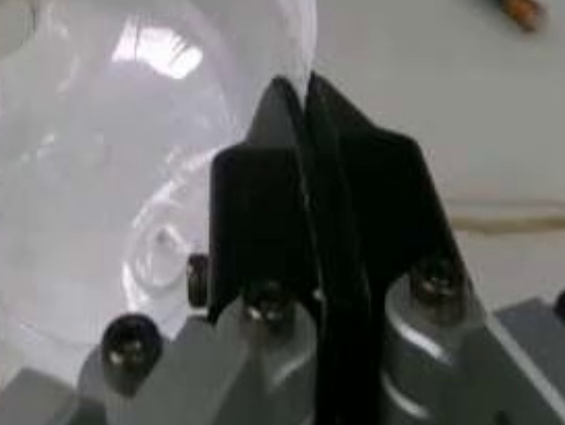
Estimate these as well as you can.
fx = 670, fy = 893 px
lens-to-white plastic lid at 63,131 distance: 15.0 cm
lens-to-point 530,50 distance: 26.7 cm
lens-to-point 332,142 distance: 12.0 cm
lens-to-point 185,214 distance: 15.3 cm
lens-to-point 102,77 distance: 15.1 cm
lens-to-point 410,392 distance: 9.1 cm
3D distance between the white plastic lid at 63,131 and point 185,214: 3.2 cm
